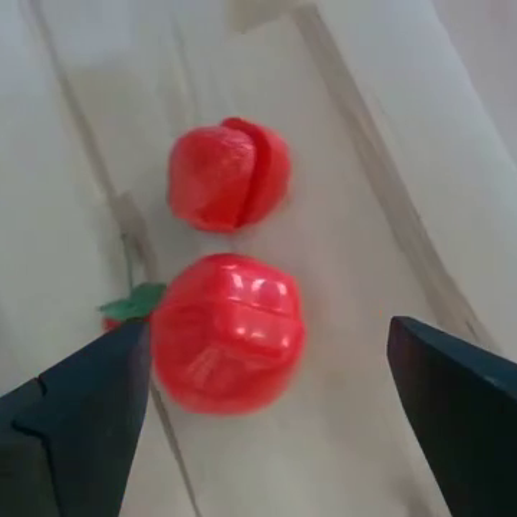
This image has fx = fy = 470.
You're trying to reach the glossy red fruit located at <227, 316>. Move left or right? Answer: Left
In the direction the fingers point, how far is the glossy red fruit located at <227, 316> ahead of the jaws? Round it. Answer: 3 centimeters
